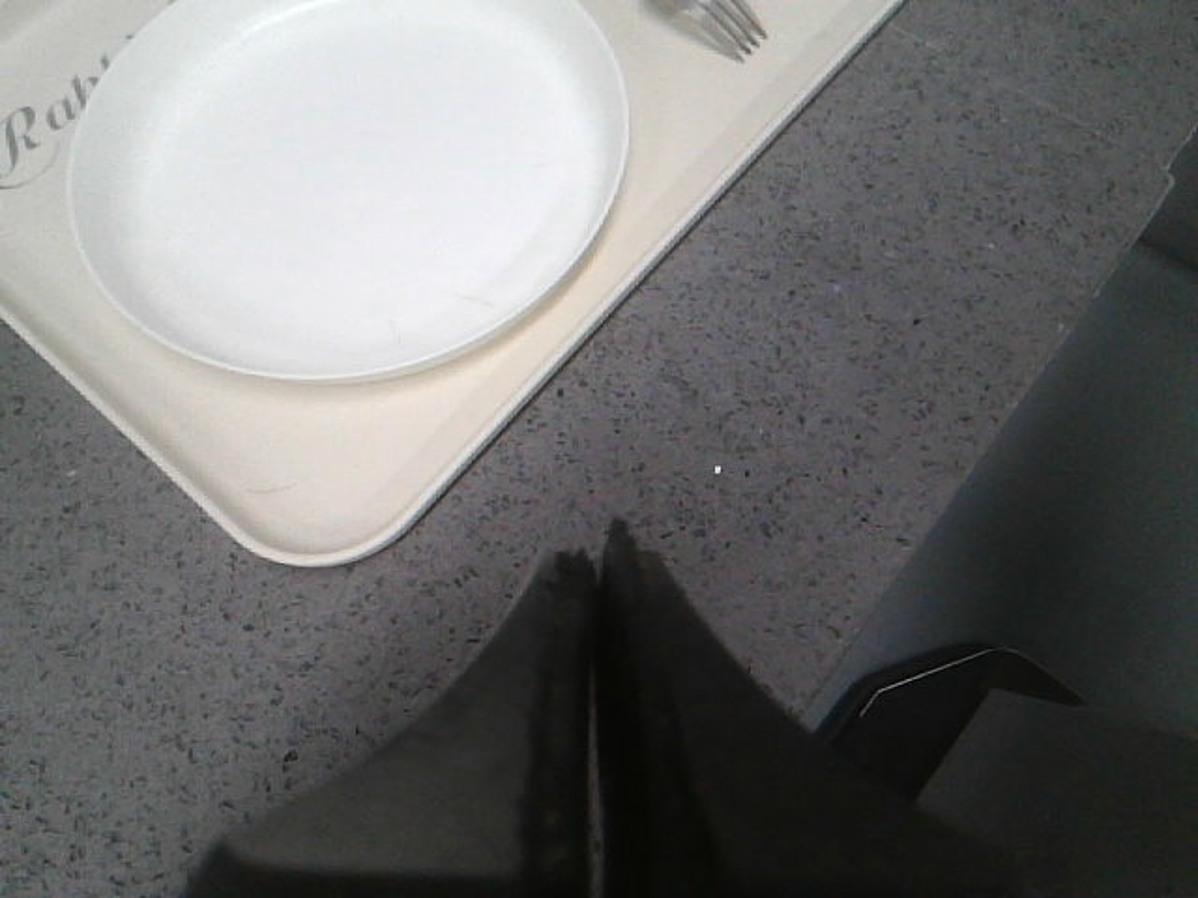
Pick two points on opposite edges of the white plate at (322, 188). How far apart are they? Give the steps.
Physical size: about 17.7 cm
Edges: (68, 189), (614, 189)
Size in pixels = 614 - 68 = 546 px
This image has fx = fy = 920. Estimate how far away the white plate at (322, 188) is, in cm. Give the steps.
Distance = focal length * physical size / size in pixels = 920 * 17.7 / 546 = 29.8 cm
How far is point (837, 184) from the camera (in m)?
0.315
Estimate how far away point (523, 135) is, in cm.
32.3
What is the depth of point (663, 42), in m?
0.343
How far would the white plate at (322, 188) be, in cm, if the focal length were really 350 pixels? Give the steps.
Distance = focal length * physical size / size in pixels = 350 * 17.7 / 546 = 11.3 cm
